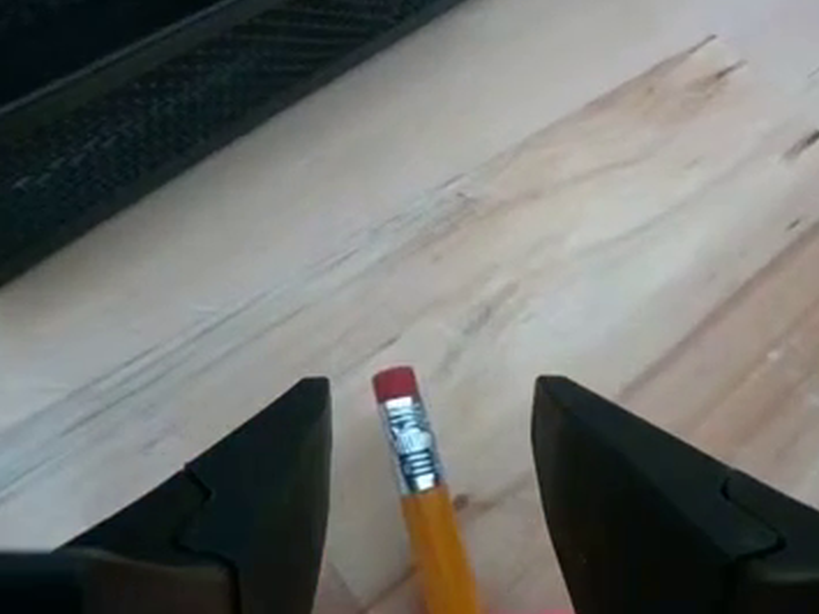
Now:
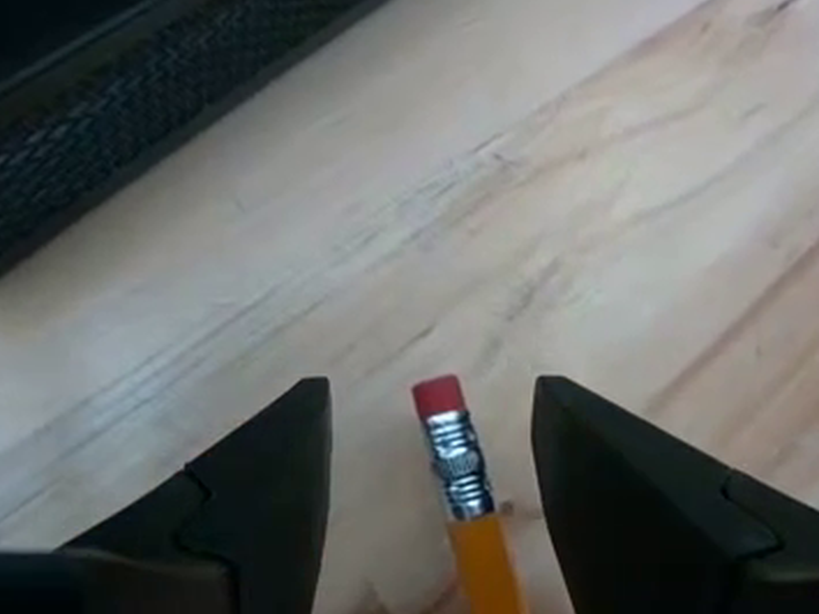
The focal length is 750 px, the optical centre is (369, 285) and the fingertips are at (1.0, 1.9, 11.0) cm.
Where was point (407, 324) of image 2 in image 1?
[375, 334]
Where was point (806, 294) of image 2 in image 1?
[744, 321]
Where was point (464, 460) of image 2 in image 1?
[417, 439]
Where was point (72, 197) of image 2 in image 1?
[80, 211]
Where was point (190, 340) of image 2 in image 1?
[177, 341]
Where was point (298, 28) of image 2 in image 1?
[284, 77]
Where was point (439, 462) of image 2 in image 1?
[394, 441]
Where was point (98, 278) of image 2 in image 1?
[98, 284]
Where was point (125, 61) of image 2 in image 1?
[137, 89]
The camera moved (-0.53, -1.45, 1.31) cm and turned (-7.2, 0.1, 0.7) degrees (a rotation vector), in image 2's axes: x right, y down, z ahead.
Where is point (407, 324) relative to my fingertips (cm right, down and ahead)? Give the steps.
Same point in image 1: (375, 334)
Lens distortion: small
Corrected for the turn = (375, 334) rotated by (7.2, -0.1, -0.7) degrees = (374, 240)
Shift in y = 240 - 324 = -84 px
Pixels from centre = 240 - 285 = -45 px
Depth = (focal length * move down - pixels from centre * move ahead) / shift = (750 * (-1.45) - (-45) * 1.31) / (-84) = (-1087.5 - (-58.95)) / (-84) = -1028.55 / (-84) = 12.2 cm
Right of the camera = (x - centre x) * depth / focal length = (407 - 369) * 12.2 / 750 = 0.6 cm
Down from the camera = (y - centre y) * depth / focal length = (324 - 285) * 12.2 / 750 = 0.6 cm
From the fingertips = (right, down, depth) - fingertips = (0.6, 0.6, 12.2) - (1.0, 1.9, 11.0) = (-0.4, -1.3, 1.2) cm
Between the fingers? no
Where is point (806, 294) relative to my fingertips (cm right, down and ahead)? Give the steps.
Same point in image 1: (744, 321)
Lens distortion: small
Corrected for the turn = (744, 321) rotated by (7.2, -0.1, -0.7) degrees = (743, 222)
Shift in y = 222 - 294 = -72 px
Pixels from centre = 222 - 285 = -63 px
Depth = (focal length * move down - pixels from centre * move ahead) / shift = (750 * (-1.45) - (-63) * 1.31) / (-72) = (-1087.5 - (-82.53)) / (-72) = -1004.97 / (-72) = 14.0 cm
Right of the camera = (x - centre x) * depth / focal length = (806 - 369) * 14.0 / 750 = 8.2 cm
Down from the camera = (y - centre y) * depth / focal length = (294 - 285) * 14.0 / 750 = 0.2 cm
From the fingertips = (right, down, depth) - fingertips = (8.2, 0.2, 14.0) - (1.0, 1.9, 11.0) = (7.2, -1.7, 3.0) cm
Between the fingers? no
